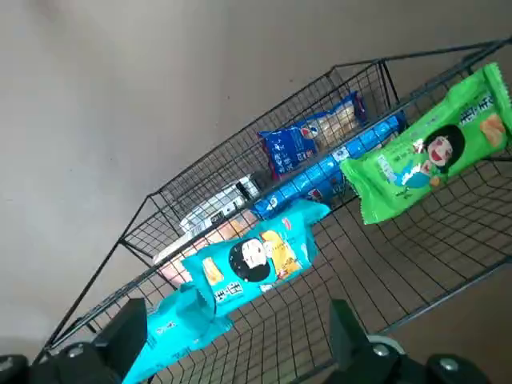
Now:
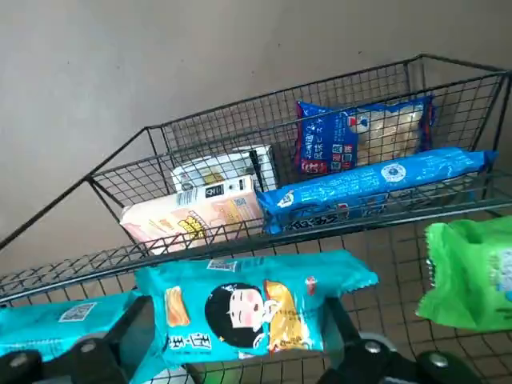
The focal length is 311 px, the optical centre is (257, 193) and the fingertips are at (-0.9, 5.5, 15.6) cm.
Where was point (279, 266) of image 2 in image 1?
[266, 220]
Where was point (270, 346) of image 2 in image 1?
[277, 272]
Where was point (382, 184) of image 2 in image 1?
[336, 164]
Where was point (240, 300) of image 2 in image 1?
[248, 249]
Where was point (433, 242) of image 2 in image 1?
[346, 171]
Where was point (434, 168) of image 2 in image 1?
[366, 139]
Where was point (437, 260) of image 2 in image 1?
[353, 180]
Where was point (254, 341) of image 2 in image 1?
[266, 274]
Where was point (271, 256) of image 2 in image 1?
[260, 219]
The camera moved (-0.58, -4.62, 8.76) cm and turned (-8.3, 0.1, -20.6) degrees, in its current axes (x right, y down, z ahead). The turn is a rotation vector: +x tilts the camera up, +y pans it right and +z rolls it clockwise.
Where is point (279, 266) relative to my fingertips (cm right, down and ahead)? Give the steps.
In image 1: (266, 220)
Lens distortion: small
With the camera's turn undone = (266, 220) rotated by (8.3, -0.1, 20.6) degrees = (263, 177)
Parallax in y = 177 − 266 = -89 px
Pixels from centre = 177 − 193 = -16 px
Depth = (focal length × move down − pixels from centre × move ahead) ÷ parallax = (311 × (-4.62) − (-16) × 8.76) ÷ (-89) = (-1436.82 − (-140.16)) ÷ (-89) = -1296.66 ÷ (-89) = 14.6 cm
Right of the camera = (x − centre x) × depth ÷ focal length = (279 − 257) × 14.6 ÷ 311 = 1.0 cm
Down from the camera = (y − centre y) × depth ÷ focal length = (266 − 193) × 14.6 ÷ 311 = 3.4 cm
Offset = (right, down, depth) − fingertips = (1.0, 3.4, 14.6) − (-0.9, 5.5, 15.6) = (1.9, -2.1, -1.0) cm
Between the fingers? no
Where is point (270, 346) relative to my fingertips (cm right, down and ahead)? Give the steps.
In image 1: (277, 272)
Lens distortion: small
With the camera's turn undone = (277, 272) rotated by (8.3, -0.1, 20.6) degrees = (256, 228)
Parallax in y = 228 − 346 = -118 px
Pixels from centre = 228 − 193 = 35 px
Depth = (focal length × move down − pixels from centre × move ahead) ÷ parallax = (311 × (-4.62) − 35 × 8.76) ÷ (-118) = (-1436.82 − 306.6) ÷ (-118) = -1743.42 ÷ (-118) = 14.8 cm
Right of the camera = (x − centre x) × depth ÷ focal length = (270 − 257) × 14.8 ÷ 311 = 0.6 cm
Down from the camera = (y − centre y) × depth ÷ focal length = (346 − 193) × 14.8 ÷ 311 = 7.3 cm
Offset = (right, down, depth) − fingertips = (0.6, 7.3, 14.8) − (-0.9, 5.5, 15.6) = (1.5, 1.8, -0.8) cm
Between the fingers? maybe
